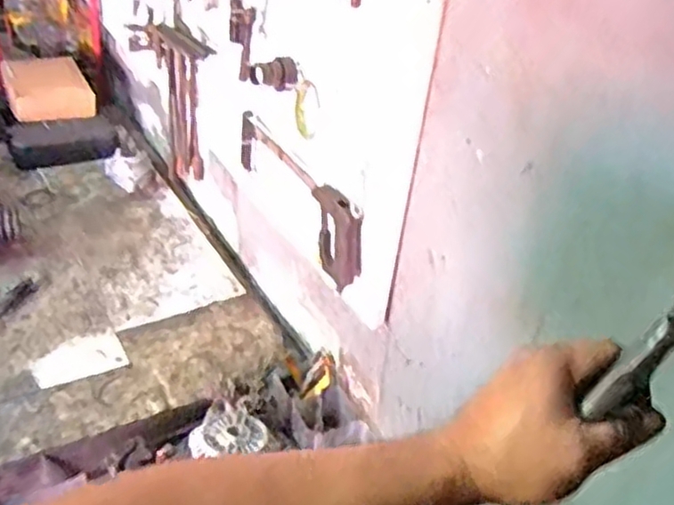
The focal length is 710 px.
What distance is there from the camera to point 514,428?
41.7 cm

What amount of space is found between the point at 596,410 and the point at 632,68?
383 millimetres

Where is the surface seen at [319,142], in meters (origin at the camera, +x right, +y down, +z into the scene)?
(-0.030, -0.187, 1.215)

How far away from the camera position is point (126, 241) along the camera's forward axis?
1.71 meters

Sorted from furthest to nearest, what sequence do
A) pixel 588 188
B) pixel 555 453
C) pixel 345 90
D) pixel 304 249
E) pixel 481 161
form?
pixel 304 249, pixel 345 90, pixel 481 161, pixel 588 188, pixel 555 453

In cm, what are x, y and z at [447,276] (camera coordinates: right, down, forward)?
(15.5, 3.3, 100.0)

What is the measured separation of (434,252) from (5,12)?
5.692 ft

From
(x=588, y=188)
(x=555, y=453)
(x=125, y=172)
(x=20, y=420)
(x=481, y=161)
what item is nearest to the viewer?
(x=555, y=453)

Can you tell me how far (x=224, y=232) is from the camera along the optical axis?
1725 mm

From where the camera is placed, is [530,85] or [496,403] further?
[530,85]

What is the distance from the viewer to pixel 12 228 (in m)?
1.61

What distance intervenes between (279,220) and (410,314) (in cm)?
55.3

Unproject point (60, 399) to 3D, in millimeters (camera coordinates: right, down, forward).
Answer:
(-508, 270, 1310)

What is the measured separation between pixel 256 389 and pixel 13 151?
44.19 inches

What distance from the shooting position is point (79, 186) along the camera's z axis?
1.89 meters

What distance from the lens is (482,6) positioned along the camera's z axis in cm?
80.7

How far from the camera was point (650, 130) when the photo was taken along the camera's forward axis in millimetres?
664

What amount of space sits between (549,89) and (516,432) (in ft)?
1.50

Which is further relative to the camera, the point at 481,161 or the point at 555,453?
the point at 481,161

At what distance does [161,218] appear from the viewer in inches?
71.45

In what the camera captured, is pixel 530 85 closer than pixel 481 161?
Yes

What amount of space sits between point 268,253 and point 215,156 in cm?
25.0

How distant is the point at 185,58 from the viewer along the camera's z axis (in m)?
1.46
